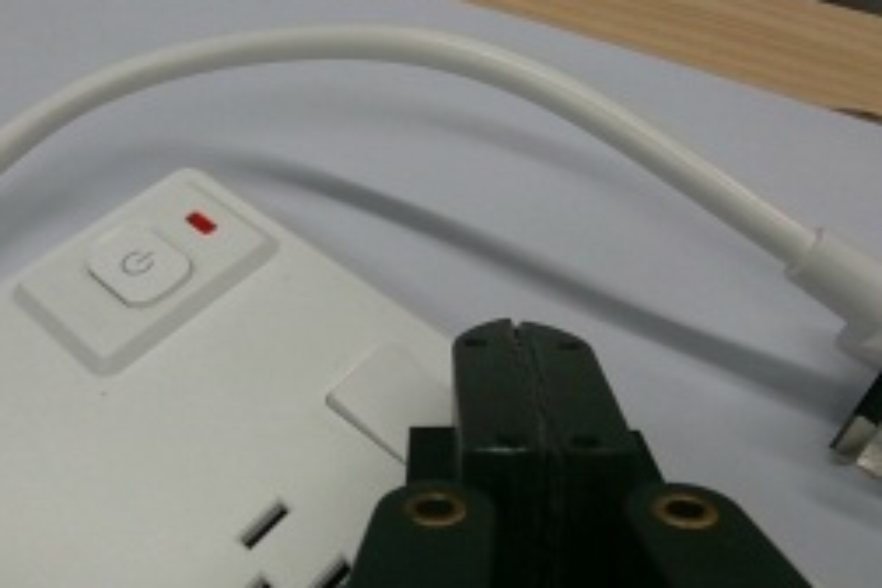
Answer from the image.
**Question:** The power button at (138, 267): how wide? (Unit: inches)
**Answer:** 0.5

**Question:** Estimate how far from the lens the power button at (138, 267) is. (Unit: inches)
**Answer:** 5.2

